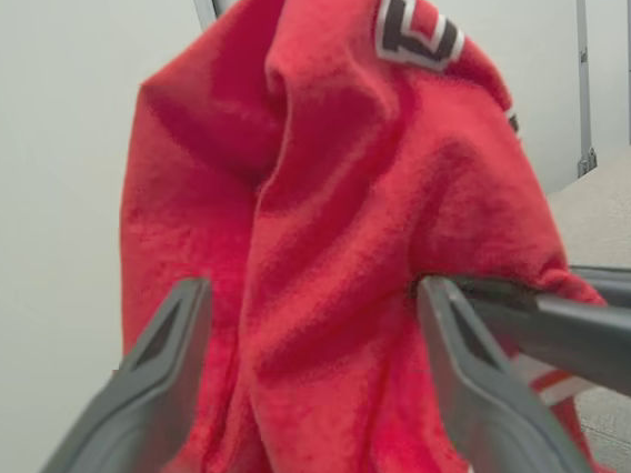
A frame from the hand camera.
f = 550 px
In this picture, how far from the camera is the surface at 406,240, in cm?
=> 12.2 centimetres
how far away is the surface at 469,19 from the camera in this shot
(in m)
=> 1.038 metres
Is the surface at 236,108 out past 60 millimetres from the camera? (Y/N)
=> Y
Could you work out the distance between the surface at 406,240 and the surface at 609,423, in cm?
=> 36.5 centimetres
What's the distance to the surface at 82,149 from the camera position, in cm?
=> 59.3 centimetres
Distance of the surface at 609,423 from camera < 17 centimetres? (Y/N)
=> N
